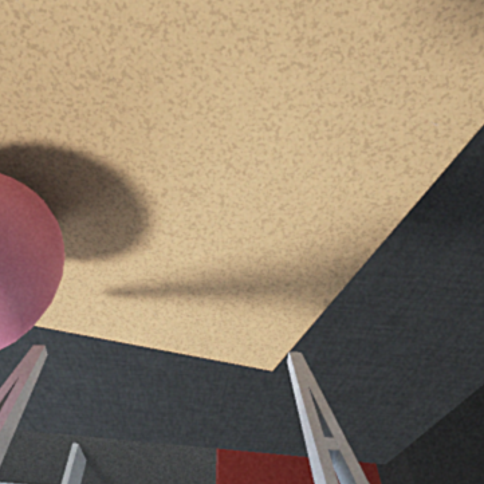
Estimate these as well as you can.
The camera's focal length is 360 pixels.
Given the spot at pixel [141, 329] and the spot at pixel [176, 90], the closer one to the gripper is the spot at pixel [141, 329].
The up/down offset of the box seen at [161, 66] from the tool axis, in the gripper's frame, is 9 centimetres up.
In this image, the depth of the box seen at [161, 66] is roughly 8 centimetres.
